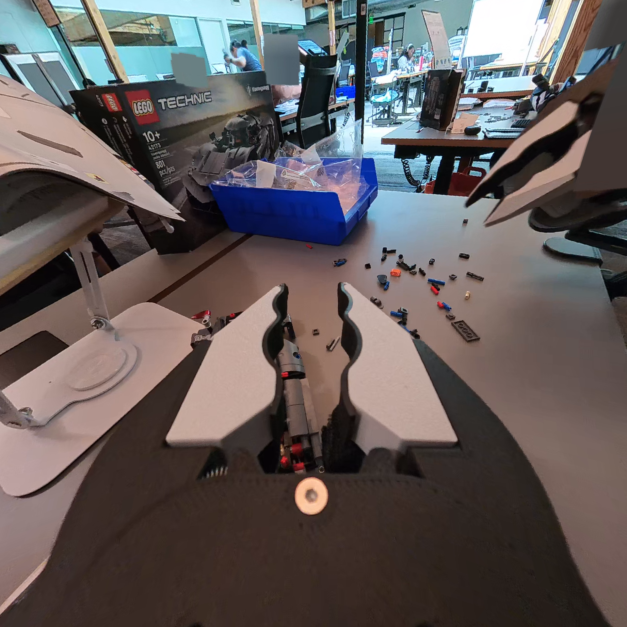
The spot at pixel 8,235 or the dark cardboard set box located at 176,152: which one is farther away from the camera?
the dark cardboard set box located at 176,152
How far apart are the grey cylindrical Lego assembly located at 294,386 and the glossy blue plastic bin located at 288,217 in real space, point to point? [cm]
36.5 centimeters
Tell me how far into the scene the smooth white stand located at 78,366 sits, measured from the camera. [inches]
12.6 inches
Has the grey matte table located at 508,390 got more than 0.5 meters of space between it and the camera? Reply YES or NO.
NO
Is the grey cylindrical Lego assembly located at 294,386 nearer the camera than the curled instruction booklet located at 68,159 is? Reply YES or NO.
YES
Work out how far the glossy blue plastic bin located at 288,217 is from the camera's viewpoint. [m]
0.498 meters
